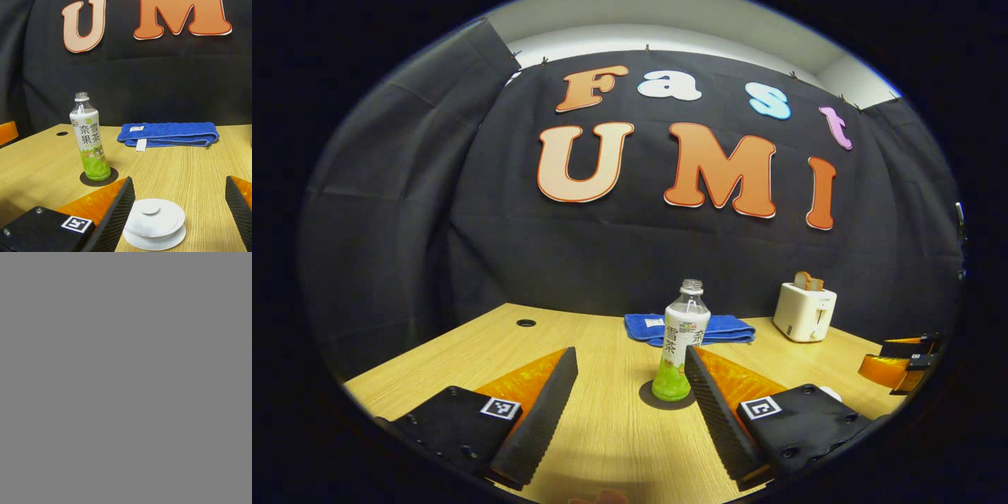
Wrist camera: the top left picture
the point at x=230, y=9 depth (from camera) - 42.8 centimeters
camera range to the white lidded teacup at x=154, y=222 - 19.3 centimeters
farther one between the folded blue towel at x=167, y=132 and the point at x=33, y=76 - the point at x=33, y=76
